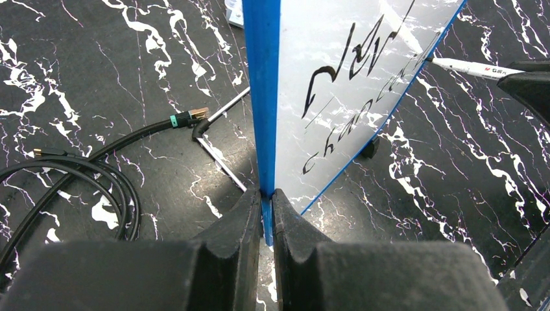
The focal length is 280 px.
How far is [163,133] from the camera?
312mm

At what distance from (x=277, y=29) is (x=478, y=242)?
0.453 m

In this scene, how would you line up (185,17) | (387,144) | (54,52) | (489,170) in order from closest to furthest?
(54,52) → (185,17) → (387,144) → (489,170)

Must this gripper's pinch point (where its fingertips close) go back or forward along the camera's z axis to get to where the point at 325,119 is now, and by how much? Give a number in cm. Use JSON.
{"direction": "back", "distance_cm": 2.7}

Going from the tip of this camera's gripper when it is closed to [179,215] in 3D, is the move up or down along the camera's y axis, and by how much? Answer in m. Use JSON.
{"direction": "down", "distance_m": 0.043}

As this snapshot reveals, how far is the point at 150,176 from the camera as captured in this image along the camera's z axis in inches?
11.78

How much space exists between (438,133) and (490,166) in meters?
0.098

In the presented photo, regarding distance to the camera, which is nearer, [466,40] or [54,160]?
[54,160]

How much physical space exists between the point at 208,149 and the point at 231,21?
0.172 metres

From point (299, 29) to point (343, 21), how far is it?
0.066 ft

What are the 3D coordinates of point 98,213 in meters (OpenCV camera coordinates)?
(-0.173, 0.056, 0.279)

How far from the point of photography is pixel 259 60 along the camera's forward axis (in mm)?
63

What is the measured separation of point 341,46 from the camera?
85 millimetres

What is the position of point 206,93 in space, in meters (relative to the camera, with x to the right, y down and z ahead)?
(-0.075, -0.077, 0.333)

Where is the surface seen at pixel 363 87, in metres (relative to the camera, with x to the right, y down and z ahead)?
(0.045, -0.034, 0.135)

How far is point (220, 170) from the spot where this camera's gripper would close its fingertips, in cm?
17.7

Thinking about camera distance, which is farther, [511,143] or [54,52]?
[511,143]

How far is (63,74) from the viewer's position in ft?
0.983

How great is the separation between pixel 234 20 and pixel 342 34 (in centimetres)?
32.2

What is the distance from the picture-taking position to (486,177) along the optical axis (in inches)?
16.02

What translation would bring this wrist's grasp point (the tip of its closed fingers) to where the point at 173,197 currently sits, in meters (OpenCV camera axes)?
(-0.101, 0.025, 0.151)

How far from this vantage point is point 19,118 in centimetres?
28.1

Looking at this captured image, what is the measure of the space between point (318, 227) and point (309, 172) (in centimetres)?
17.9

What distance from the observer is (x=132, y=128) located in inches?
12.01

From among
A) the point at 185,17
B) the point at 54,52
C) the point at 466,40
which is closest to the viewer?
the point at 54,52

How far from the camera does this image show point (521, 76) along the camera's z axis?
20.8 centimetres
